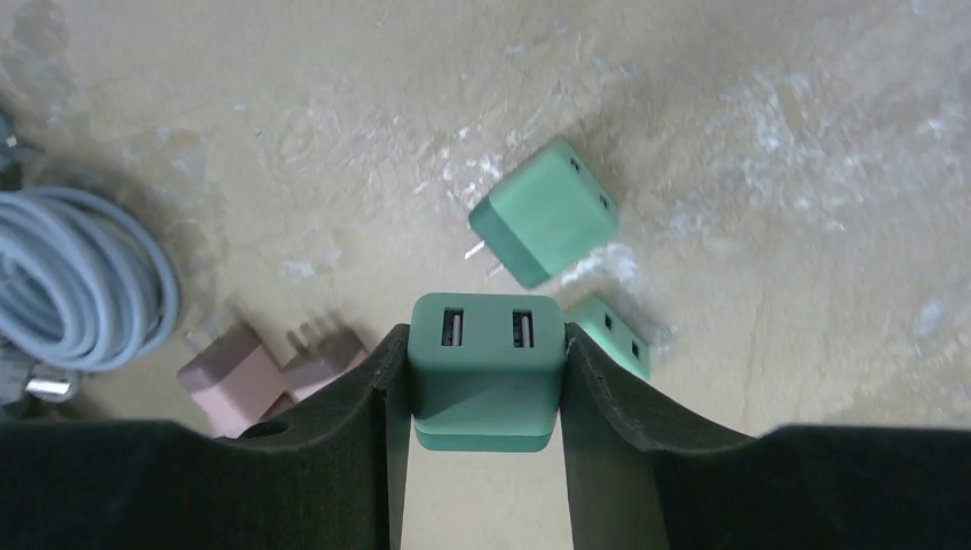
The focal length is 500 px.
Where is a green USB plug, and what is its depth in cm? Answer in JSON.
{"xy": [487, 372], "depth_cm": 12.3}
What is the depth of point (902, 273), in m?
0.186
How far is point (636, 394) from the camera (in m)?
0.091
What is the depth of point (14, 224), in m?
0.242
